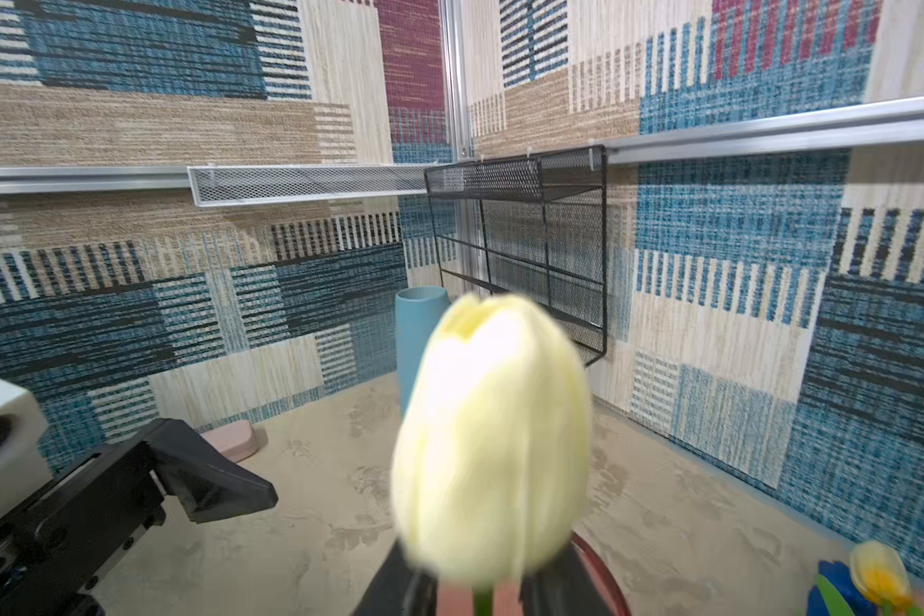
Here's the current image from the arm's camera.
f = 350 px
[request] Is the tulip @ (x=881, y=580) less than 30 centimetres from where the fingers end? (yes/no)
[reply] No.
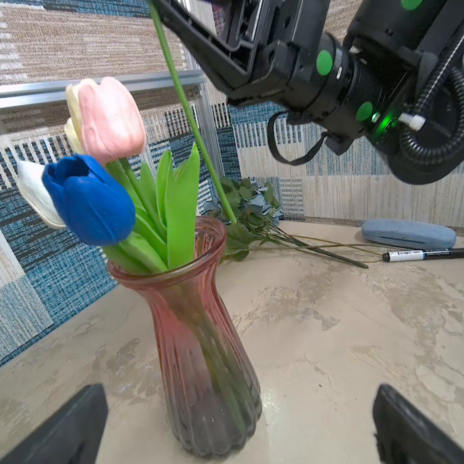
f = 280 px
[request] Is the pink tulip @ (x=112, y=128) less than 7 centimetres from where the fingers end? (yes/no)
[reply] No.
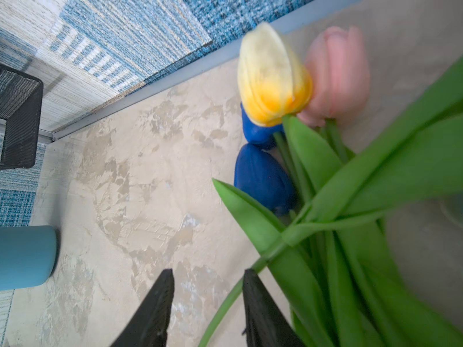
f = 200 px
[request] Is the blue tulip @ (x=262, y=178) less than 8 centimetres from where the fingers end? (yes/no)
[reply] Yes.
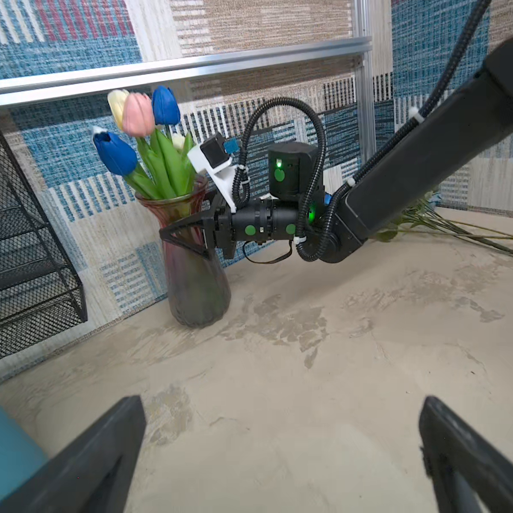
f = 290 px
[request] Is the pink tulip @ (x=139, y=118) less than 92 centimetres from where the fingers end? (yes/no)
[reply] Yes.
